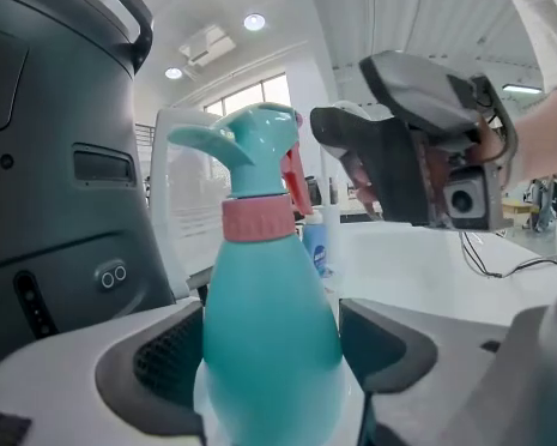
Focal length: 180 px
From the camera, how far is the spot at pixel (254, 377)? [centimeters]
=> 7.5 cm
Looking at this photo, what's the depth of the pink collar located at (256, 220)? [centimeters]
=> 8.1 cm
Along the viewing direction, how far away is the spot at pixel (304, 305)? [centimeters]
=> 8.0 cm
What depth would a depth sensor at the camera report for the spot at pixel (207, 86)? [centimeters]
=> 446.7 cm
